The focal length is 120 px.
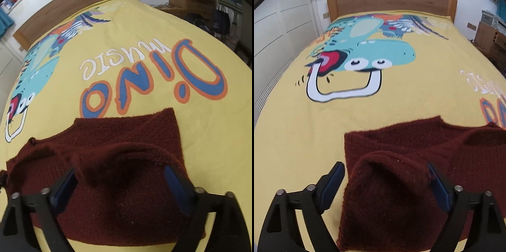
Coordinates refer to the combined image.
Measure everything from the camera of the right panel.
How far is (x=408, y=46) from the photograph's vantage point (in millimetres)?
443

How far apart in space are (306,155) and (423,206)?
24.1cm

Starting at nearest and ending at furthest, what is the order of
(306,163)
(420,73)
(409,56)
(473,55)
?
(306,163) < (420,73) < (409,56) < (473,55)

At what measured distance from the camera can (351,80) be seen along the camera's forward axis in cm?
31.5

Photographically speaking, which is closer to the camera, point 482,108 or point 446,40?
point 482,108

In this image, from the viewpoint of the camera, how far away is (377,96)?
273 mm

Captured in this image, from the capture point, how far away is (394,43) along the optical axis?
1.512 ft

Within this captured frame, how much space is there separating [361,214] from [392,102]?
22.5cm

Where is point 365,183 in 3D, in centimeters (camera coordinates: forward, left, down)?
(14.3, 2.0, 7.6)

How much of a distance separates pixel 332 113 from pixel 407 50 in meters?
0.393

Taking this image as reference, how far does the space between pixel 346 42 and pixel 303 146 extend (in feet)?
1.886

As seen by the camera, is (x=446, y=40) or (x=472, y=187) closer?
(x=472, y=187)

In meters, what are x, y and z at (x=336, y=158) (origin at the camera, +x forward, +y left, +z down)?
(0.209, 0.084, 0.061)

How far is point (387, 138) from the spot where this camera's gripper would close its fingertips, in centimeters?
6.9

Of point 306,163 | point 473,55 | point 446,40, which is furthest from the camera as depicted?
point 446,40

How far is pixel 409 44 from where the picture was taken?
18.04 inches

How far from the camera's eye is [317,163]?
206 millimetres

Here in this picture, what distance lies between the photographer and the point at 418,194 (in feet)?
0.429

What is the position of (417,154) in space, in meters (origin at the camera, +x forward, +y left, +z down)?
(0.171, -0.057, 0.043)

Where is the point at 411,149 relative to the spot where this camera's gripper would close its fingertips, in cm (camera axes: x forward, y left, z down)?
(5.3, -4.4, -0.2)

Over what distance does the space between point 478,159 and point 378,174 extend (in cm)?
18.9

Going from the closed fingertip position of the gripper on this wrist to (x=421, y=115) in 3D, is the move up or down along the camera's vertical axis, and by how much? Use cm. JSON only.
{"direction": "up", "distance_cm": 6.2}

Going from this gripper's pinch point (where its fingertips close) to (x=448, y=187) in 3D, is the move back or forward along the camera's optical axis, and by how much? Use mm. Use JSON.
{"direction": "back", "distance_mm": 64}

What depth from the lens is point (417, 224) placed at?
0.111m

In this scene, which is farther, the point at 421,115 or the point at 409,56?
the point at 409,56

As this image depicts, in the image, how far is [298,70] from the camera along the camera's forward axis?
41.8cm

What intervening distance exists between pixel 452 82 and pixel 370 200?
364 mm
